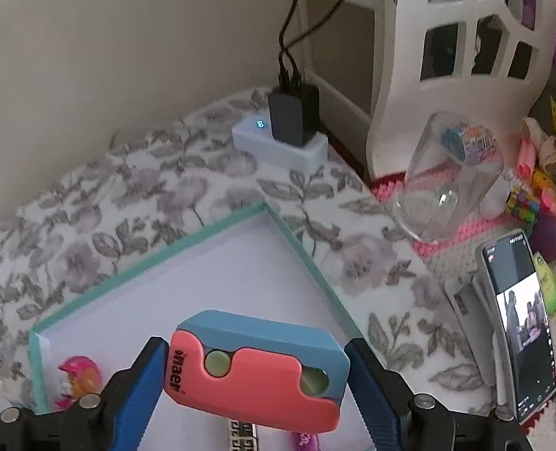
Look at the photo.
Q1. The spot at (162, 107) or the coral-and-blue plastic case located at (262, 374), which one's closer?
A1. coral-and-blue plastic case located at (262, 374)

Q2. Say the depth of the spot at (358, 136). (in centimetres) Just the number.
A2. 42.0

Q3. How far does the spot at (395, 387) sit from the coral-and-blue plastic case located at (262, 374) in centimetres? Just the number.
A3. 4.7

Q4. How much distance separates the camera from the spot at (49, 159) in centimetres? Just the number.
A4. 40.0

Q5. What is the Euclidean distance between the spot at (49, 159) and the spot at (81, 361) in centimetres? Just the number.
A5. 38.4

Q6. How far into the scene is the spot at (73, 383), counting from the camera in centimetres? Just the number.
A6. 18.4

